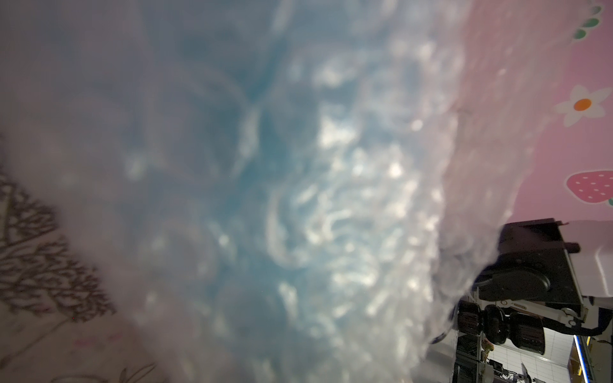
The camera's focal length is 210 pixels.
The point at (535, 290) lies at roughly 233 mm from the camera.
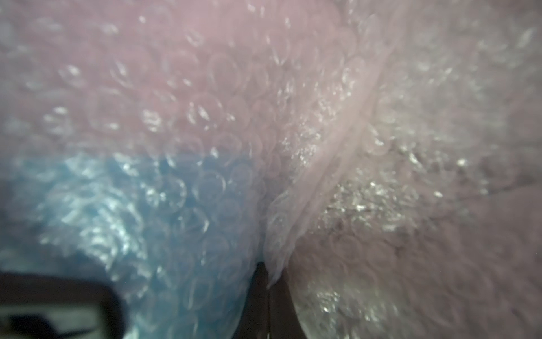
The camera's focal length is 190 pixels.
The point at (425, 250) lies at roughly 61 mm from the camera.
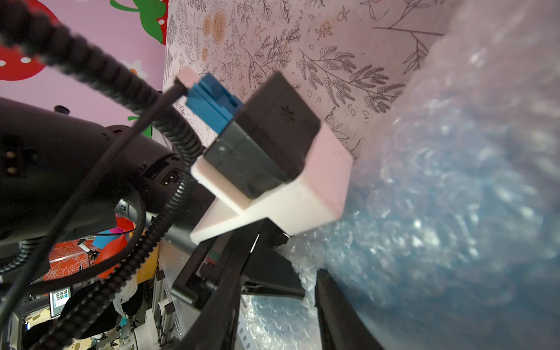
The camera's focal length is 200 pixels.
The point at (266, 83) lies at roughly 61 mm from the camera.
